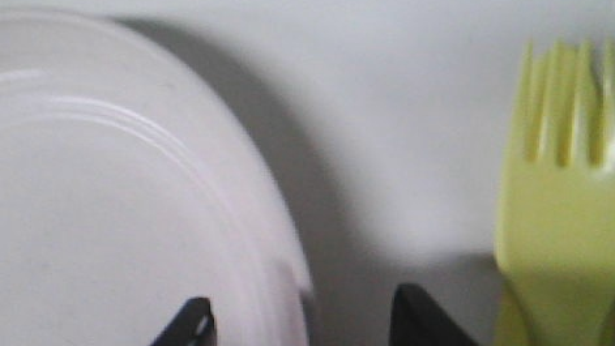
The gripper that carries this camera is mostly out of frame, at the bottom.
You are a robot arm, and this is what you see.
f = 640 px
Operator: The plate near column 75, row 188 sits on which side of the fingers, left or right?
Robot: left
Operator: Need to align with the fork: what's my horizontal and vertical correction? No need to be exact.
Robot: 2 in to the right / 1 in up
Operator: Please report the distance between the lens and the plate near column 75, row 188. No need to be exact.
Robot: about 7 in
